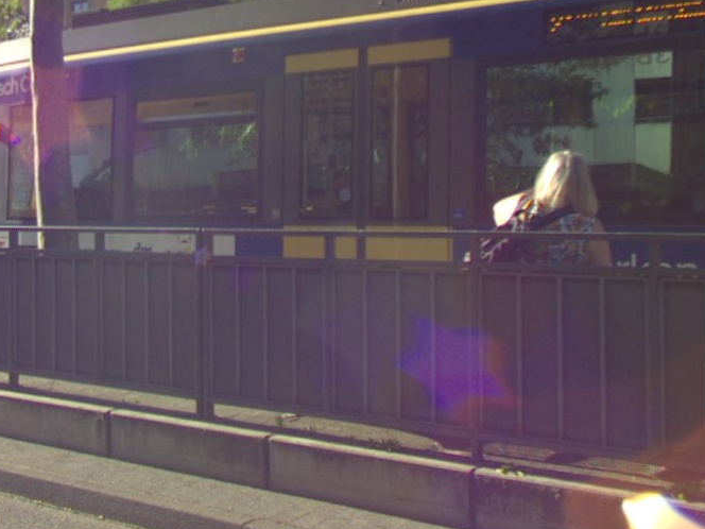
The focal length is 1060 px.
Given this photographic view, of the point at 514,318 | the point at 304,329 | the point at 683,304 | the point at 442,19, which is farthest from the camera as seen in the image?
the point at 442,19

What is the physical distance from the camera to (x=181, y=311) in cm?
542

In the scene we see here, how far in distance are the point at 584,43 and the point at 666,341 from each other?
4.34 metres

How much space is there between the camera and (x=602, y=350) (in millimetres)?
4479

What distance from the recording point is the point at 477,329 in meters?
4.69

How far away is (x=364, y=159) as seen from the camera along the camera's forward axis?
30.1 ft

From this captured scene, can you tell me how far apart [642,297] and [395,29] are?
196 inches

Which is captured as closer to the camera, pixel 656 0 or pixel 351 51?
pixel 656 0

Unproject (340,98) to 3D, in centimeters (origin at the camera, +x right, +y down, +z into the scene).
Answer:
(-15, -175, 1171)

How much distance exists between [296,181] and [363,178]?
27.6 inches

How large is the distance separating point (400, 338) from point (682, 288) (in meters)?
1.16

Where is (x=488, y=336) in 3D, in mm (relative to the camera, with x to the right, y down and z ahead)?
(534, 283, 4651)

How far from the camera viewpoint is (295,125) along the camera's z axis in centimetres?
935

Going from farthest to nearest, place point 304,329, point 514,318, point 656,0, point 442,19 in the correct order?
1. point 442,19
2. point 656,0
3. point 304,329
4. point 514,318

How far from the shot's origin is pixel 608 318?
14.6 ft

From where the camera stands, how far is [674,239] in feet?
14.5

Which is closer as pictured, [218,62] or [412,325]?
[412,325]

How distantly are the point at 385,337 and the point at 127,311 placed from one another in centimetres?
148

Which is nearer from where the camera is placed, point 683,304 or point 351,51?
point 683,304

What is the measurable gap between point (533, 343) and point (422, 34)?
4.70 m

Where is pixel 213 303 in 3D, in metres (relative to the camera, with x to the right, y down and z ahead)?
(-0.70, 0.19, 5.31)

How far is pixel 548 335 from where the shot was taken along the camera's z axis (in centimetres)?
456

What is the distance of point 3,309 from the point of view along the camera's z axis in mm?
6046
